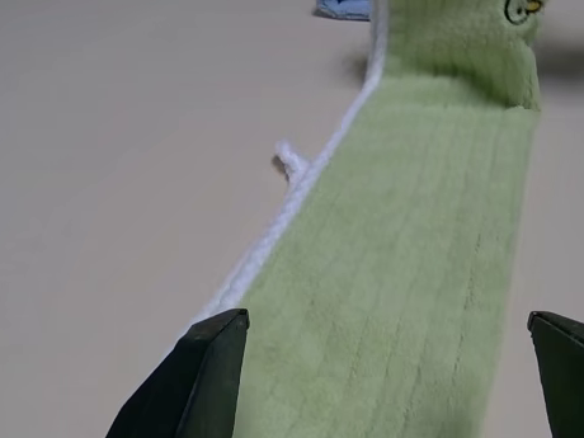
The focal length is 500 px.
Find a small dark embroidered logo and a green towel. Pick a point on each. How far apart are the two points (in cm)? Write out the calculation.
Small dark embroidered logo: at (521, 5), depth ≈ 32.3 cm
Green towel: at (373, 302), depth ≈ 23.3 cm
Difference in the image plane ≈ 21.5 cm
Depth difference = 32.3 - 23.3 = 9.0 cm
Straight-line distance = √(difference in the image plane² + depth difference²) = √(21.5² + 9.0²) = 23.3 cm
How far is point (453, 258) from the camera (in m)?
0.252
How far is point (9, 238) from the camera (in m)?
0.288
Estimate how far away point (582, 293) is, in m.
0.238
